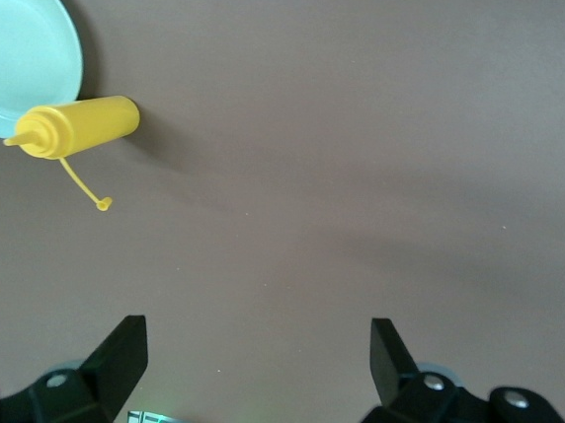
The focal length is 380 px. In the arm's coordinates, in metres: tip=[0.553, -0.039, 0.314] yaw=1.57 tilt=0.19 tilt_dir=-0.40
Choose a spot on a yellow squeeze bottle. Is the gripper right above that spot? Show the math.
Yellow squeeze bottle: at (58, 131)
Where the gripper would land: (295, 163)
Error right in the image ≈ -0.193 m
Error up in the image ≈ 0.061 m
Image right, in the arm's axes = (cos(yaw), sin(yaw)) = (cos(1.57), sin(1.57)) = (0.001, 1.000)
Image up, in the arm's axes = (-sin(yaw), cos(yaw)) = (-1.000, 0.001)
Move = error right * image right + error up * image up = -0.193 * (0.001, 1.000) + 0.061 * (-1.000, 0.001) = (-0.061, -0.193) m
Goal = tip + move = (0.553, -0.039) + (-0.061, -0.193) = (0.492, -0.232) m
Length of the move = sqrt((-0.061)^2 + (-0.193)^2) = 0.202 m
Lined up (within 0.02 m)? 0.202 >= 0.02, so no
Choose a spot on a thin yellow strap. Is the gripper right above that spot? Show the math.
Thin yellow strap: at (104, 203)
Where the gripper would land: (295, 163)
Error right in the image ≈ -0.171 m
Error up in the image ≈ -0.008 m
Image right, in the arm's axes = (cos(yaw), sin(yaw)) = (cos(1.57), sin(1.57)) = (0.001, 1.000)
Image up, in the arm's axes = (-sin(yaw), cos(yaw)) = (-1.000, 0.001)
Move = error right * image right + error up * image up = -0.171 * (0.001, 1.000) + (-0.008) * (-1.000, 0.001) = (0.008, -0.171) m
Goal = tip + move = (0.553, -0.039) + (0.008, -0.171) = (0.561, -0.210) m
Length of the move = sqrt(0.008^2 + (-0.171)^2) = 0.171 m
Lined up (within 0.02 m)? 0.171 >= 0.02, so no
